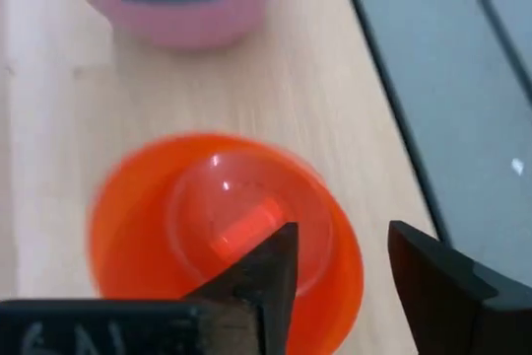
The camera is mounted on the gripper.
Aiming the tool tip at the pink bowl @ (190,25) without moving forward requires 83 mm left and 76 mm up.
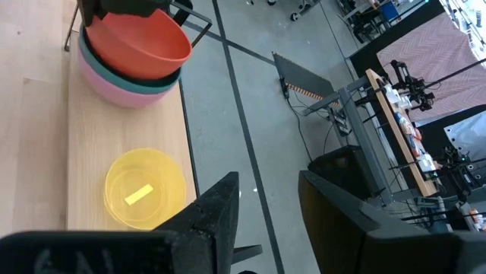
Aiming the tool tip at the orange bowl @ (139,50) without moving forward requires 140 mm left and 52 mm up.
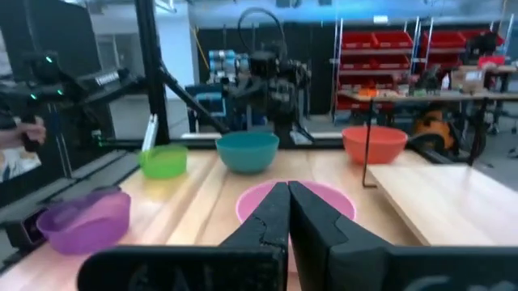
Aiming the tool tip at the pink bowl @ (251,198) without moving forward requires 24 mm left and 141 mm down.
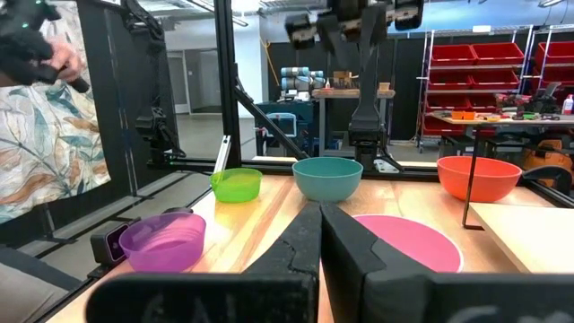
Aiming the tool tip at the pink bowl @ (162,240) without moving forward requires 209 mm left and 217 mm down.
